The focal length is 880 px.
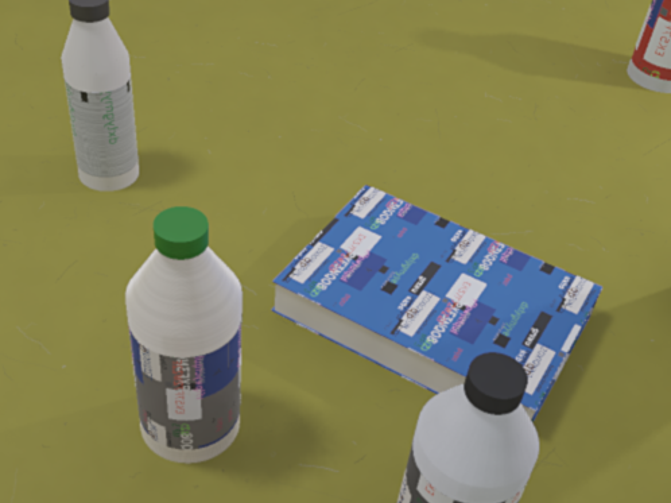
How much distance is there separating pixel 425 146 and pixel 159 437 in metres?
0.42

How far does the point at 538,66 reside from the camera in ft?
3.26

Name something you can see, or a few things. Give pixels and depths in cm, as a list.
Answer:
- bottle (186, 341): 49.5 cm

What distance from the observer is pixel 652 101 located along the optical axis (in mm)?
959

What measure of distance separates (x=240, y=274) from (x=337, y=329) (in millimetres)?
103

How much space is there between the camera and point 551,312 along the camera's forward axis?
26.08 inches

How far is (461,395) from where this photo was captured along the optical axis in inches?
17.73

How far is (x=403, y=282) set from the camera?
0.67m

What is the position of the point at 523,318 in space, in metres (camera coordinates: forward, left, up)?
(0.655, -0.140, -0.050)

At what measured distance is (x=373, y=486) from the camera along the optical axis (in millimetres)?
574

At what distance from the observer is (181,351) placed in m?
0.50

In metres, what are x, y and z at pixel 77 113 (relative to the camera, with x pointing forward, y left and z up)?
(0.723, 0.211, 0.112)

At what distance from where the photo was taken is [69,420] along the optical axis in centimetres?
59.2
